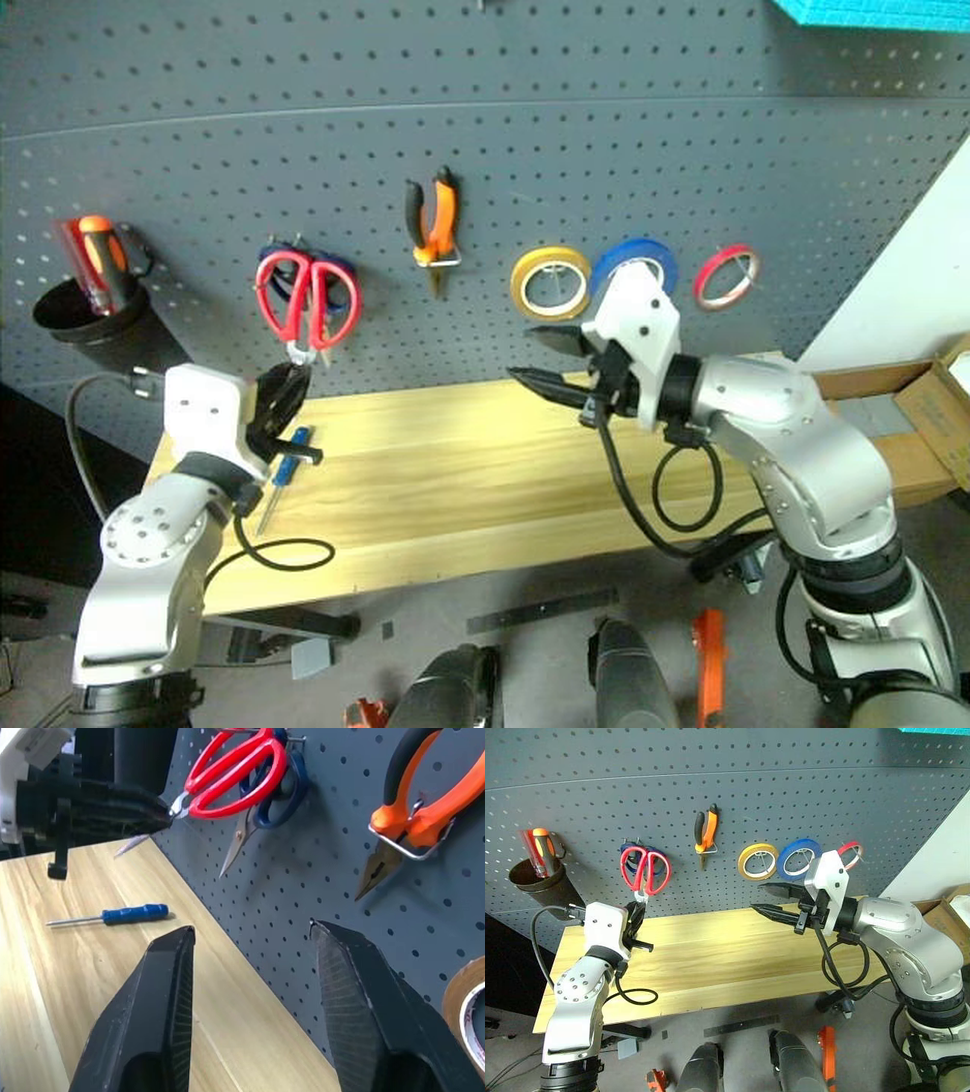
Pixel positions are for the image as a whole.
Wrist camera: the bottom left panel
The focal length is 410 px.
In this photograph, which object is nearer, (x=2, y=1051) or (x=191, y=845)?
(x=2, y=1051)

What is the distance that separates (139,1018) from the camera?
66 mm

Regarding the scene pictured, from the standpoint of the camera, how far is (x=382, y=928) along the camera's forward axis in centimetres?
31.3

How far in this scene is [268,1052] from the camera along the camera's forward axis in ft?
1.390

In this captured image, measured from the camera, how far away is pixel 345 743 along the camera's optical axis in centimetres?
29.6

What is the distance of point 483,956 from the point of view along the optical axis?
248mm

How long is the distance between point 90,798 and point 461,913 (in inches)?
10.20

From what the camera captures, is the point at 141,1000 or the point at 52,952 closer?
the point at 141,1000

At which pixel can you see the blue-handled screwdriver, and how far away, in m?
(108, 915), 0.527 m

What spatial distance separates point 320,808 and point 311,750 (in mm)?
47

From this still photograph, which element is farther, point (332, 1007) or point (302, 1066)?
point (302, 1066)

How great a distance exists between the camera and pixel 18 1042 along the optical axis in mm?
387

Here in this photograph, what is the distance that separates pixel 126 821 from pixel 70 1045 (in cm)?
23.9

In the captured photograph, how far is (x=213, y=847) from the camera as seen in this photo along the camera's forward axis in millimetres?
514

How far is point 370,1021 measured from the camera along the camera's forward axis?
0.067 m

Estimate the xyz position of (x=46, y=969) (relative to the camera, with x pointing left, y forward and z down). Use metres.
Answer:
(0.229, 0.463, 0.070)

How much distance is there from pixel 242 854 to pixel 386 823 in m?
0.223

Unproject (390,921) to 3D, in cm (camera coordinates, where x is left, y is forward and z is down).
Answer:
(-10.8, 30.5, 0.8)
